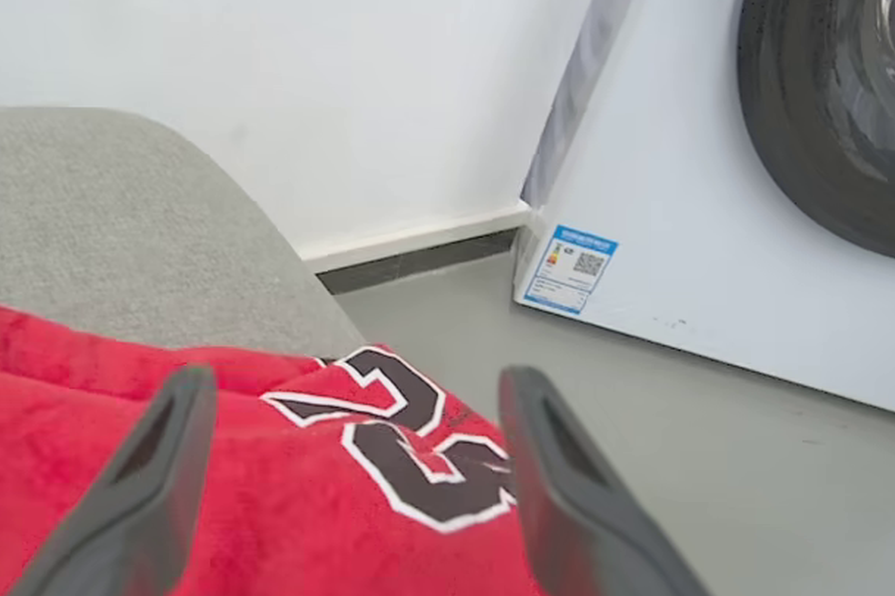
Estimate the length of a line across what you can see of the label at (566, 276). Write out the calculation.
Real span ~ 9.8 cm
Endpoints: (552, 306), (588, 233)
Span in the image = sqrt((588 - 552)**2 + (306 - 233)**2) = 81 px
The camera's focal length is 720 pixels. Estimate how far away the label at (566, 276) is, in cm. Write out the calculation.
Depth = focal length * real span / span in the image = 720 * 9.8 / 81 = 87.1 cm
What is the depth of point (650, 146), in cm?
70.7
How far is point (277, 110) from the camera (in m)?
0.63
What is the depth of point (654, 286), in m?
0.81
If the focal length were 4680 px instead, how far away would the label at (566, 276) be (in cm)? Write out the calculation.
Depth = focal length * real span / span in the image = 4680 * 9.8 / 81 = 566.2 cm
